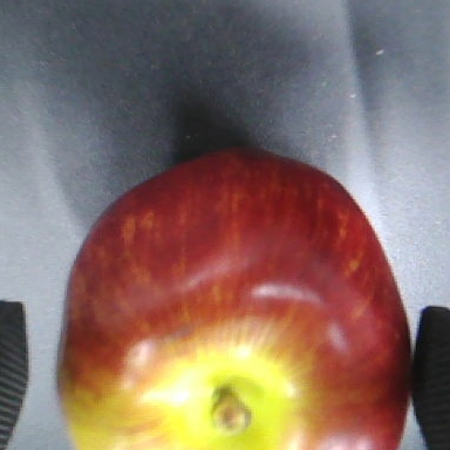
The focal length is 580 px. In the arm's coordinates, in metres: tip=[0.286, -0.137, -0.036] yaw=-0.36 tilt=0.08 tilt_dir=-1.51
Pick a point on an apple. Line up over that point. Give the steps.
Apple: at (234, 355)
Going straight down, the gripper lands at: (235, 347)
Offset right in the picture ≈ -0.002 m
Offset up in the picture ≈ 0.014 m
Picture right, in the arm's axes = (cos(yaw), sin(yaw)) = (cos(-0.36), sin(-0.36)) = (0.936, -0.352)
Picture up, in the arm's axes = (-sin(yaw), cos(yaw)) = (0.352, 0.936)
Move = offset right · picture right + offset up · picture up = -0.002 · (0.936, -0.352) + 0.014 · (0.352, 0.936) = (0.003, 0.014) m
Goal = tip + move = (0.286, -0.137) + (0.003, 0.014) = (0.289, -0.123) m
Distance to move = √(0.003² + 0.014²) = 0.014 m
Lined up already (within 0.02 m)? 0.014 < 0.02, so yes
